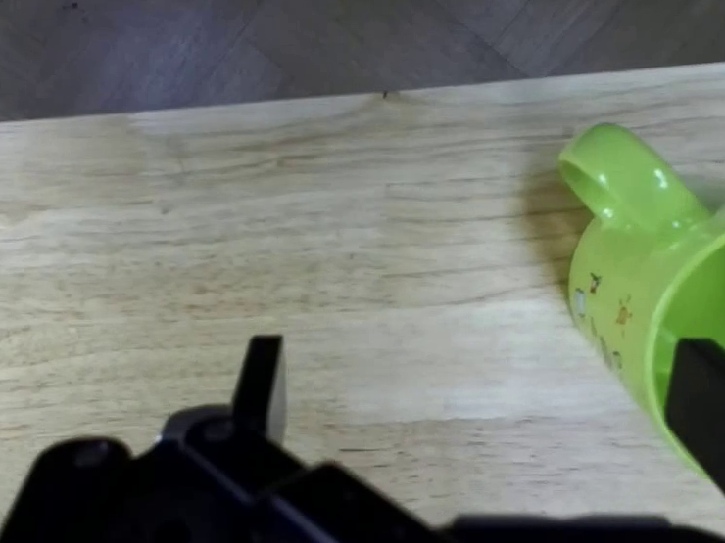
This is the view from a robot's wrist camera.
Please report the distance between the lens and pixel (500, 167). ~28.3 centimeters
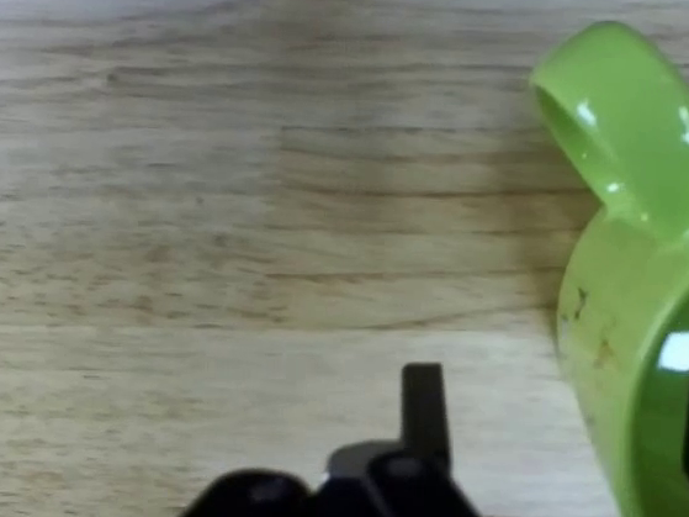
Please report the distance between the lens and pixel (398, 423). ~23.6 centimeters
